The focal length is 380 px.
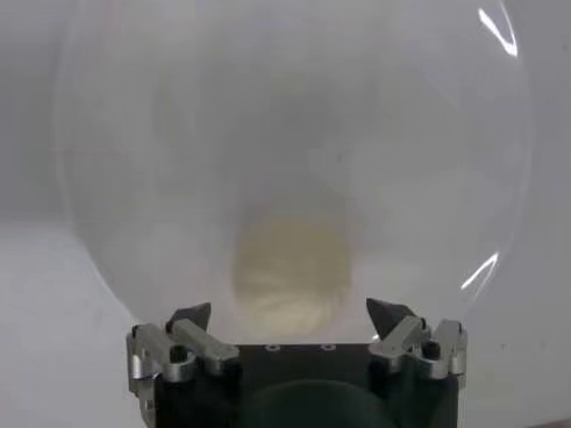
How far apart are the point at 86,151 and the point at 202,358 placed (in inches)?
5.43

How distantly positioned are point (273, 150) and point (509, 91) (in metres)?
0.175

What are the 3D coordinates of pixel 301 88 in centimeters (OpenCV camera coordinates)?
(1.0, -8.2, 25.2)

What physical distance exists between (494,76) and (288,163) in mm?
159

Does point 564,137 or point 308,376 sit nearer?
point 308,376

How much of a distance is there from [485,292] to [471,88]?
16.2 cm

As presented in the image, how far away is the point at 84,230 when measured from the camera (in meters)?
0.218

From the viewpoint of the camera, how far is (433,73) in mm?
274

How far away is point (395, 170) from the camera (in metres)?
0.278

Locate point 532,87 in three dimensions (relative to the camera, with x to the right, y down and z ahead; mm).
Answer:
(196, -100, 309)

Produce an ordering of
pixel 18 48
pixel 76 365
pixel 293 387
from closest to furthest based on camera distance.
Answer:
pixel 293 387
pixel 18 48
pixel 76 365

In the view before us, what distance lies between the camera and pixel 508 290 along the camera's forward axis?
1.067 ft

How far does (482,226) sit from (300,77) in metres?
0.180

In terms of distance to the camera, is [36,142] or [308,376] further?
[36,142]

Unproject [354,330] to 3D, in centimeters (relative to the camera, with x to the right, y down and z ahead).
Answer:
(5.1, 8.7, 28.4)

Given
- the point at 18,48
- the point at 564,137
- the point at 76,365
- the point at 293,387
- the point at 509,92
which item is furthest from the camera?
the point at 564,137

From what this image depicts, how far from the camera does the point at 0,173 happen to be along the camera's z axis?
215mm

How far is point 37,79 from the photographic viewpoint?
216 mm

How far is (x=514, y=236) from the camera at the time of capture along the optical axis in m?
0.314

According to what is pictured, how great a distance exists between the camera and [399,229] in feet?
0.936

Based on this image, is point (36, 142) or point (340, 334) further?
point (340, 334)

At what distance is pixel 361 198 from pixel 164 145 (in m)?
0.137

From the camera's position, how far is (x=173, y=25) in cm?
22.2
